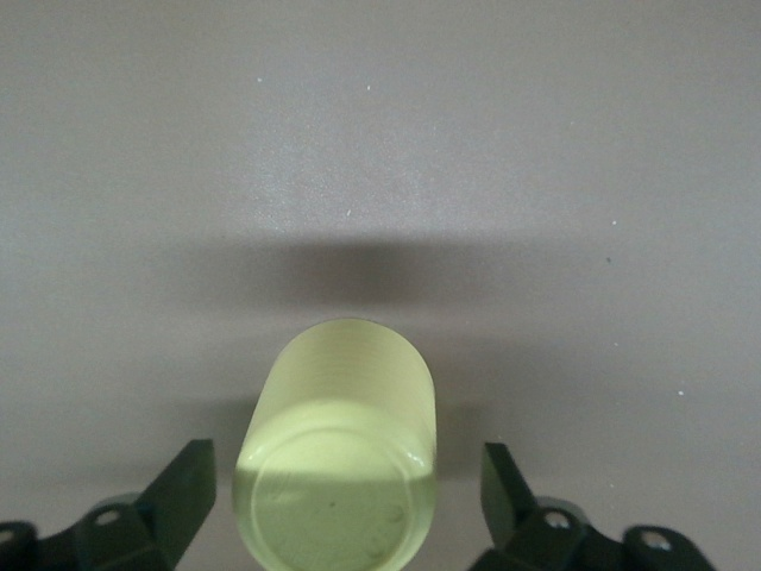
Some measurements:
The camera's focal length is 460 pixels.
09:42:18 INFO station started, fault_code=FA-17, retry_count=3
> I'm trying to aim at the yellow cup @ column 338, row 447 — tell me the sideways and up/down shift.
Shift it 0.2 cm left and 2.2 cm up.
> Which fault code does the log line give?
FA-17
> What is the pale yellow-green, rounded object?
A plastic cup
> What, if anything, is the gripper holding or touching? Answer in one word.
Nothing
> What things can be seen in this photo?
A yellow-green cup and two black gripper fingers are in view over a plain grey surface.
